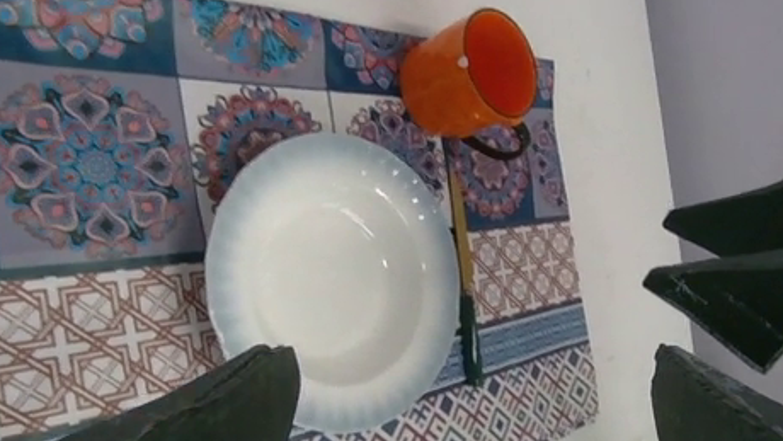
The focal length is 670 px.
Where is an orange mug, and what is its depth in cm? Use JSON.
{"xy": [470, 75], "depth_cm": 50.9}
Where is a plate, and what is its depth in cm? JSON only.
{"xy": [329, 249], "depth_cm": 49.4}
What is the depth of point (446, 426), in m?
0.573
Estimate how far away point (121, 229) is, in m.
0.401
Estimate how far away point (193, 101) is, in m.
0.440
